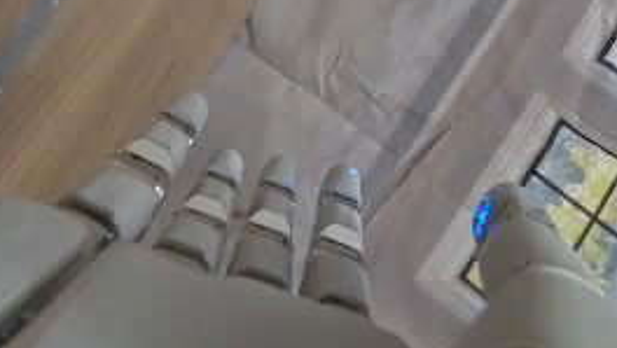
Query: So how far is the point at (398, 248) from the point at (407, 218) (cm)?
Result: That's roughly 2.7 cm.
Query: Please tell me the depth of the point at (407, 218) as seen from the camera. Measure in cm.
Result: Close to 47.2 cm.
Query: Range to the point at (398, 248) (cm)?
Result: I'd say 46.9 cm.
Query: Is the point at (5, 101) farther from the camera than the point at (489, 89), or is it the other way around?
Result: The point at (489, 89), it's more distant.
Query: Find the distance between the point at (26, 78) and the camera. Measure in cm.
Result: That's 24.1 cm.
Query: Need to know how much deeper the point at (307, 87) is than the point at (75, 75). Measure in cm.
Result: That's about 21.2 cm.
